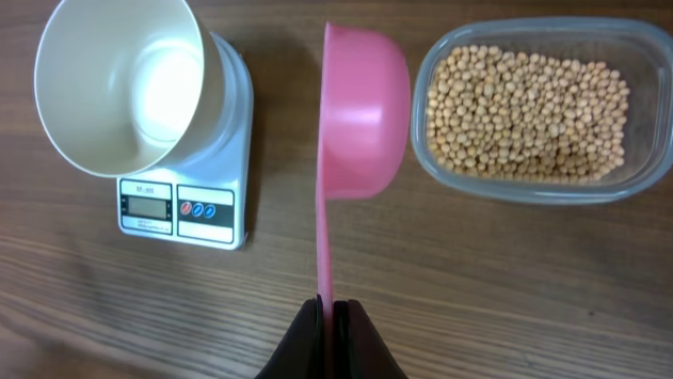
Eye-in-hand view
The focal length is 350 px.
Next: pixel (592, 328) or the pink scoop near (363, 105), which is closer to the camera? Going with the pink scoop near (363, 105).
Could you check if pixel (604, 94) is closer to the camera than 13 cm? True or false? false
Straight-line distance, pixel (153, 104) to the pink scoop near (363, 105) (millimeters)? Roughly 306 mm.
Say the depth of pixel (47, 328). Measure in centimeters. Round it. Roughly 42 cm from the viewpoint.
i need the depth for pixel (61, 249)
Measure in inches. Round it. Roughly 17 in from the viewpoint.
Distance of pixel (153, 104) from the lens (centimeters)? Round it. Close to 34 cm.
